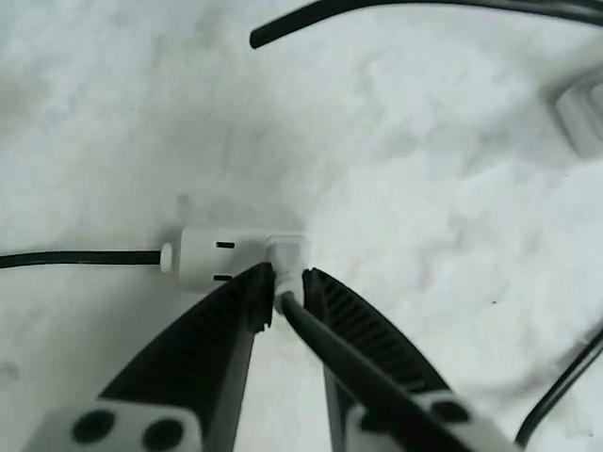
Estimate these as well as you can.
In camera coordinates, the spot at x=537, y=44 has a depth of 173 mm.
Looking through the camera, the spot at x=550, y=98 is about 172 mm away.
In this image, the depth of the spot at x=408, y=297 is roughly 168 mm.
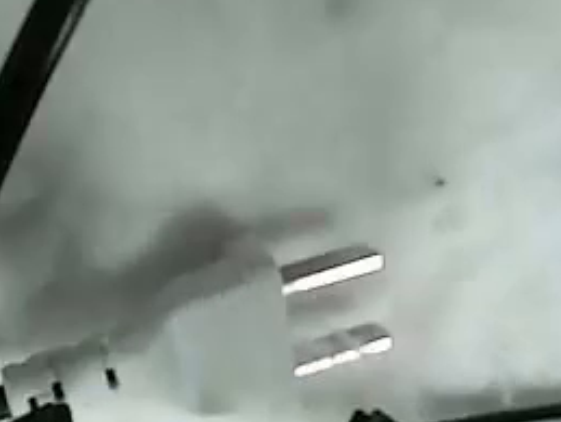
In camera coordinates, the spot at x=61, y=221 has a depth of 131 mm.
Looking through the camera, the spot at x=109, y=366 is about 135 mm away.
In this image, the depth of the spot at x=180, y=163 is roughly 134 mm.
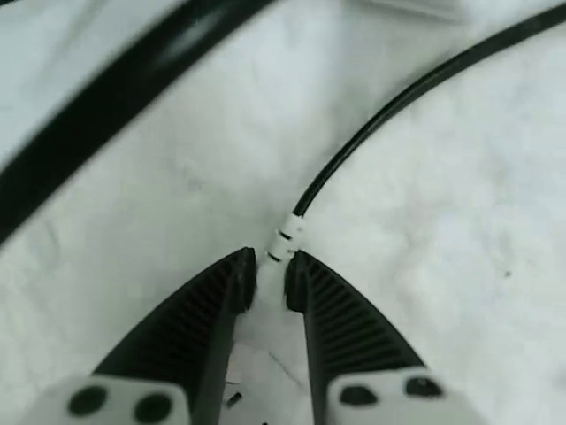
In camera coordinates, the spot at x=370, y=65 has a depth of 111 mm.
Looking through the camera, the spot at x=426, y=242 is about 116 mm away.
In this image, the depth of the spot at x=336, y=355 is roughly 90 mm.
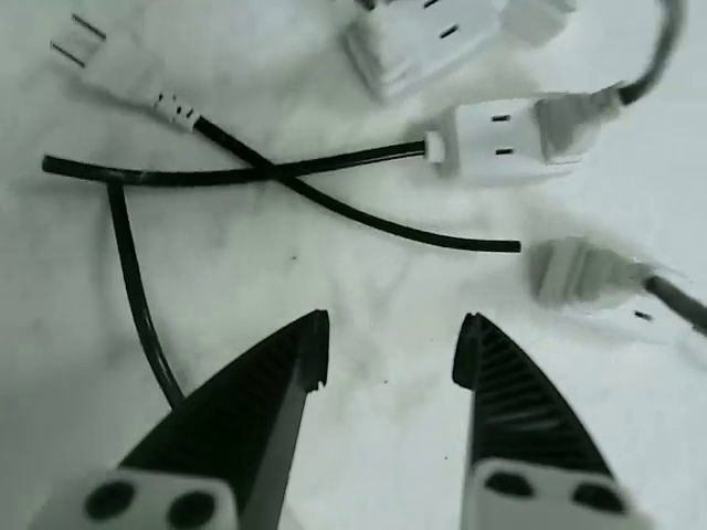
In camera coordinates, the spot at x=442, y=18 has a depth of 170 mm.
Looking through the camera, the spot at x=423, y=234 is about 190 mm away.
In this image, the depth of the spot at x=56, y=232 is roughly 179 mm.
